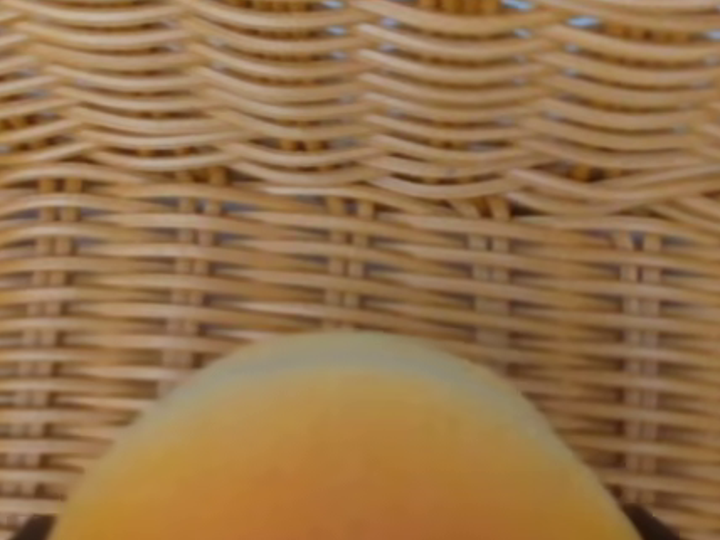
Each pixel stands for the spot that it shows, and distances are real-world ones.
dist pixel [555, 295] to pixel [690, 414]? Approx. 3.1 cm
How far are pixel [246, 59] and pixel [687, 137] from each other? Approx. 7.2 cm
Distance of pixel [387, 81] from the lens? Approx. 16.1 cm
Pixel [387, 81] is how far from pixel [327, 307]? Approx. 4.2 cm
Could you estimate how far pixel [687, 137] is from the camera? Approx. 16.9 cm
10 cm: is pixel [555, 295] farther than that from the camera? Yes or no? Yes
